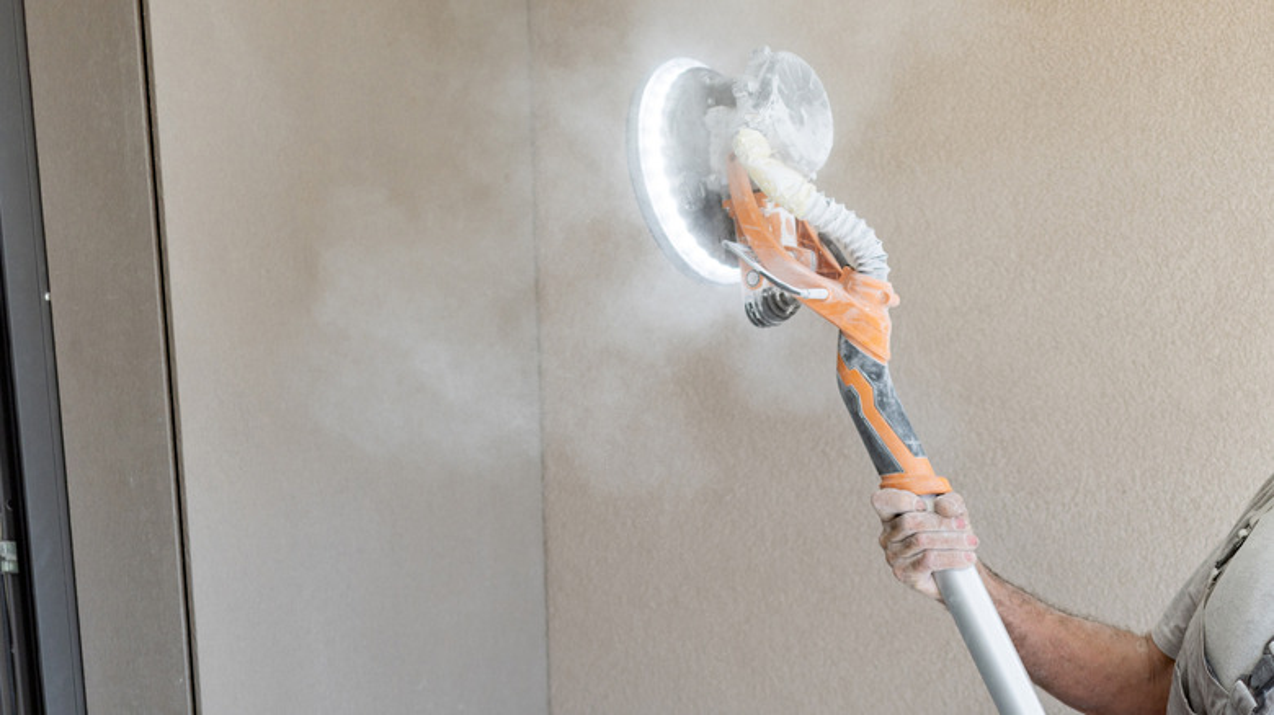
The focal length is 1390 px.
- the sanding disc span: 0.2 m
- length of the orange sander handle: 0.4 m
- the sanding disc camera range: 1.4 m
- 3D distance between the orange and gray grip at [884, 423] and the orange sander handle at [856, 333]: 0.1 m
